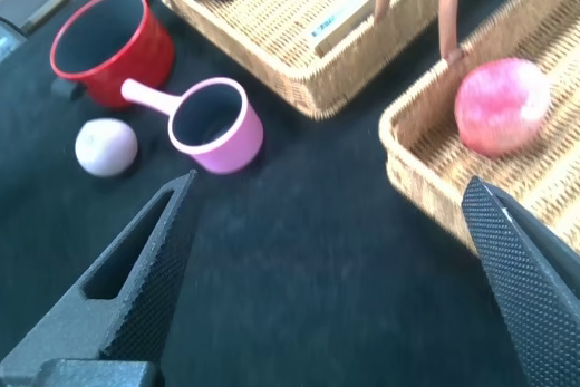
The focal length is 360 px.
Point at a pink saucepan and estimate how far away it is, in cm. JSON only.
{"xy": [214, 123], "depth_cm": 42.5}
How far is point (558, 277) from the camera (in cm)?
8.1
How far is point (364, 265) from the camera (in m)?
0.312
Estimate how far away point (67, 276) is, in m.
0.398
